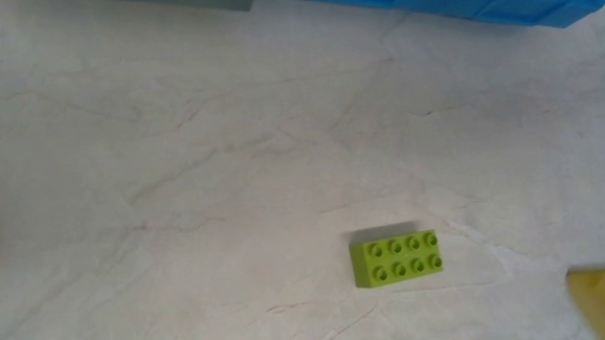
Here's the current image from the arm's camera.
### How far is the green lego from where the picture was taken, in mm?
287 millimeters

### Can you tell whether the green lego is broader than 73 millimeters? Yes or no?
no

